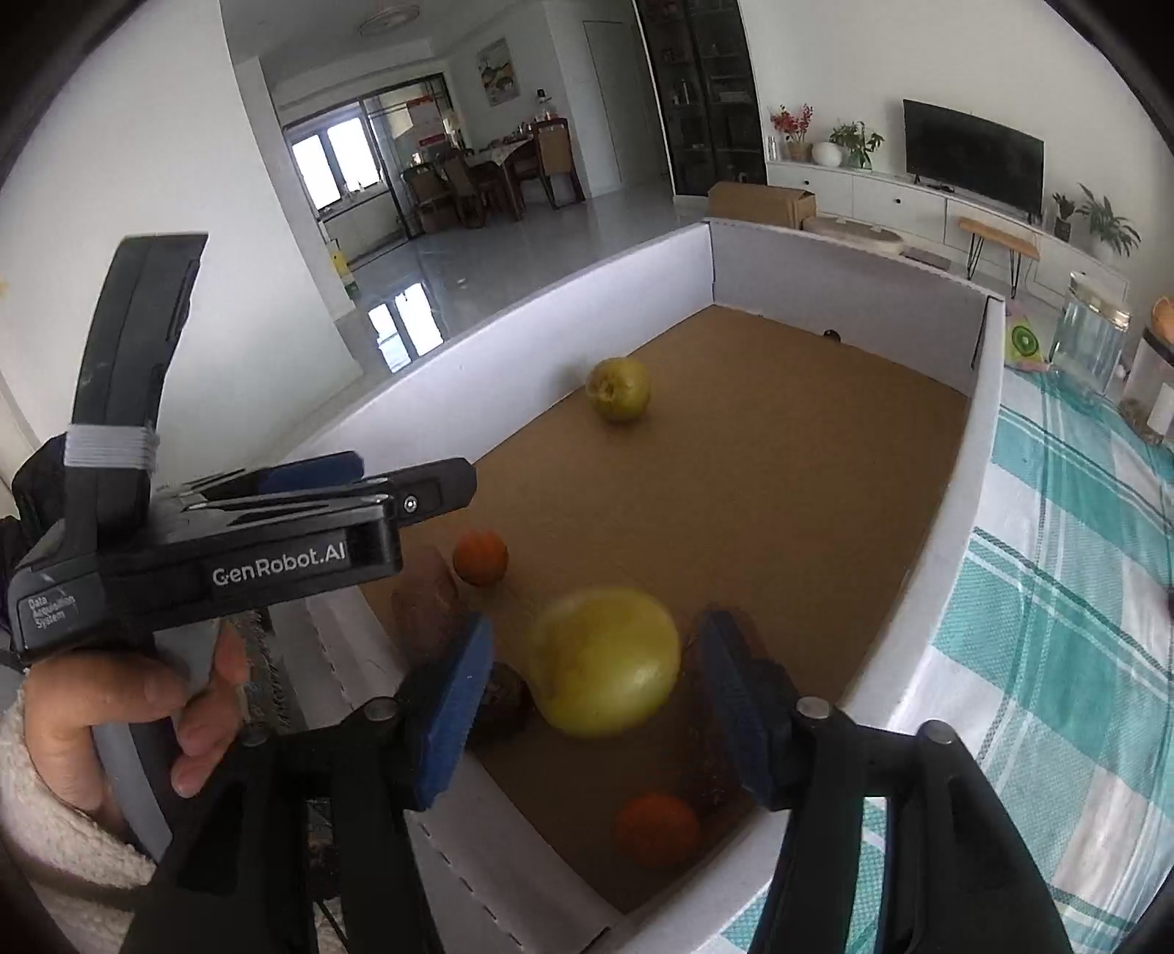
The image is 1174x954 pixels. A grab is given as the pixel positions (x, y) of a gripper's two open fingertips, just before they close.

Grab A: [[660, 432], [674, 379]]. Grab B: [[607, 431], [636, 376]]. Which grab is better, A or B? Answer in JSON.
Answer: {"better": "B", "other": "misses"}

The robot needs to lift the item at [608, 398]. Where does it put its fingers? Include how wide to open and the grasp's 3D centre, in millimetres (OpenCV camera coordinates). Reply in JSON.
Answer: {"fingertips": [[579, 418], [652, 379]], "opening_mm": 67, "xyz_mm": [17, -80, 329]}

